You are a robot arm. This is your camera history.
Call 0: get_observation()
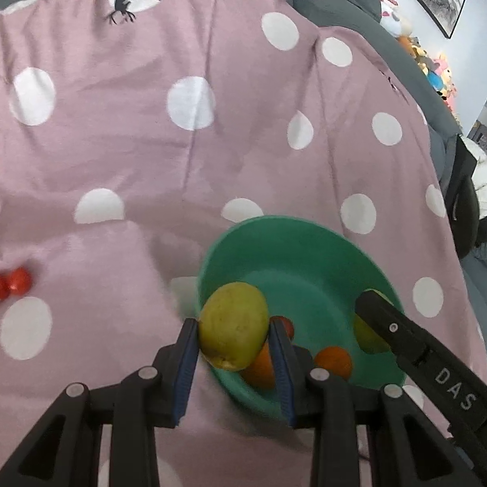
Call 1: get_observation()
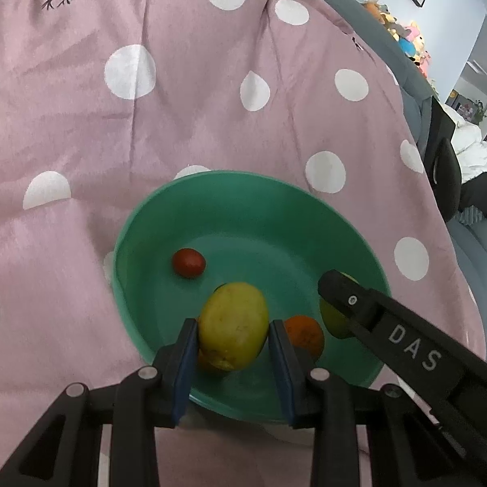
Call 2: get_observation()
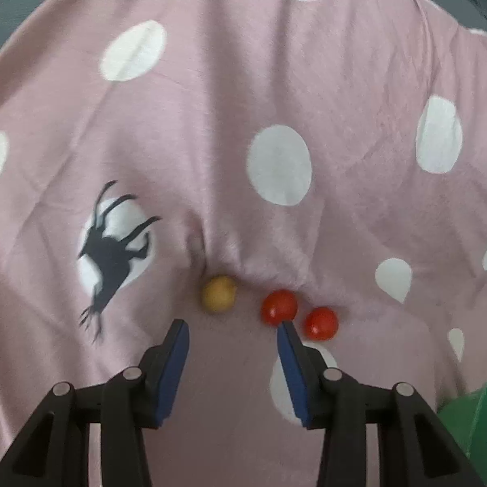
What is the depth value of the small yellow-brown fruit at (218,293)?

17.7 centimeters

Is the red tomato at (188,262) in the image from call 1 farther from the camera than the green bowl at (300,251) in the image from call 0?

nope

